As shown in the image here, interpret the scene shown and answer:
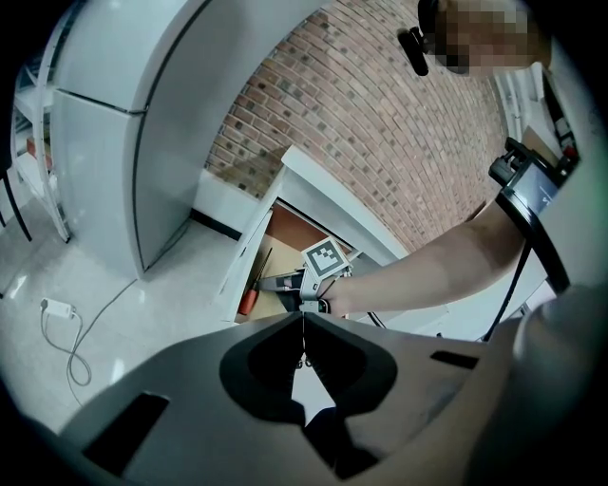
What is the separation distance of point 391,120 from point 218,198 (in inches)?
45.16

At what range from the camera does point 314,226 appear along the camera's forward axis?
0.403m

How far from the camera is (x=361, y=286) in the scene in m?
0.227

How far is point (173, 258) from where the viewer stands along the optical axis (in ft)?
2.067

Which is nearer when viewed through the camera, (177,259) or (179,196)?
(179,196)

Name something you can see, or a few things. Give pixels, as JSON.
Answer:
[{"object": "drawer", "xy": [237, 262]}]

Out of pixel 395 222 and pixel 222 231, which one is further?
pixel 395 222

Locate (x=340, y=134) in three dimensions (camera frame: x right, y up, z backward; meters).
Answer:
(0.210, 0.592, -0.664)

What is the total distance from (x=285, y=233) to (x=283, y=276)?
19.1cm

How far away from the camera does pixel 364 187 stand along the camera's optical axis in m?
0.871

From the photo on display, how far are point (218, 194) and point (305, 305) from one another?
0.860 metres

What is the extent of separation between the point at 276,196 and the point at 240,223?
687mm

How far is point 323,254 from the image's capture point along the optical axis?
0.255m

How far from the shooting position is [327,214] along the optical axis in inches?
13.92

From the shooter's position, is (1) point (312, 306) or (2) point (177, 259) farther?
(2) point (177, 259)

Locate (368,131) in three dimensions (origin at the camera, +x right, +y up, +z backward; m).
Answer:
(0.372, 0.626, -0.649)

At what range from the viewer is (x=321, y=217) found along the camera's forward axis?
36.4 cm

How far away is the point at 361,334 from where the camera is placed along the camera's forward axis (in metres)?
0.063
